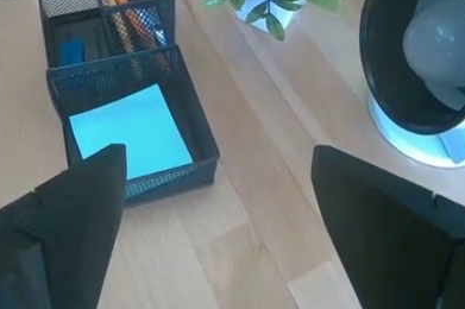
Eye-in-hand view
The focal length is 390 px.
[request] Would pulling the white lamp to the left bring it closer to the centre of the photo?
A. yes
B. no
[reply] A. yes
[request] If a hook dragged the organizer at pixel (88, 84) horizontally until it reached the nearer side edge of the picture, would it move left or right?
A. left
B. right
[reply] A. left
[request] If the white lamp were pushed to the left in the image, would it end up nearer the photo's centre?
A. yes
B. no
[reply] A. yes
